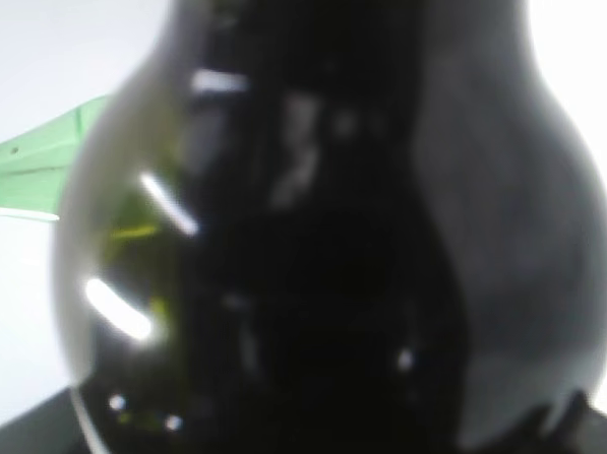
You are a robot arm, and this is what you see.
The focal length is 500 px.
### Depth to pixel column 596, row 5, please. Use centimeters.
17.6 cm

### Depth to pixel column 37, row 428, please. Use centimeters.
7.3 cm

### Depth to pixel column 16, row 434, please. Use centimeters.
7.1 cm

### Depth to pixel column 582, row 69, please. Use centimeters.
18.8 cm

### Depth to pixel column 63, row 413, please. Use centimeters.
7.8 cm

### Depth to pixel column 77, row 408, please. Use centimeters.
8.2 cm

